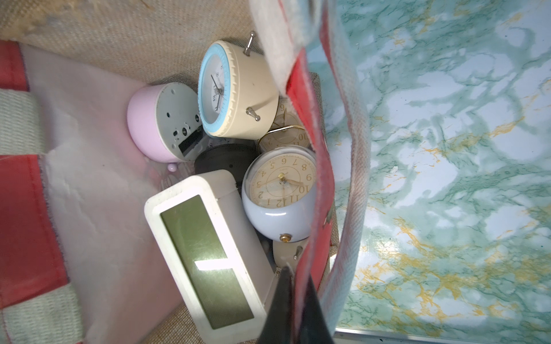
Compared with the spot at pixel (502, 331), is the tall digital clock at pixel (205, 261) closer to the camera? yes
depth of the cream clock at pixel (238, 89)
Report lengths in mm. 165 millimeters
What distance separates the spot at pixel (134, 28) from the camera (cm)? 13.6 centimeters
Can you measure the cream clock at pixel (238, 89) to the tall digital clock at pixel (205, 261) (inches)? 5.5 inches
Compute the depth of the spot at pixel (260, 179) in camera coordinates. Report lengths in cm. 18.6 centimeters
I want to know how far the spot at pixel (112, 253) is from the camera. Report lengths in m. 0.171 meters
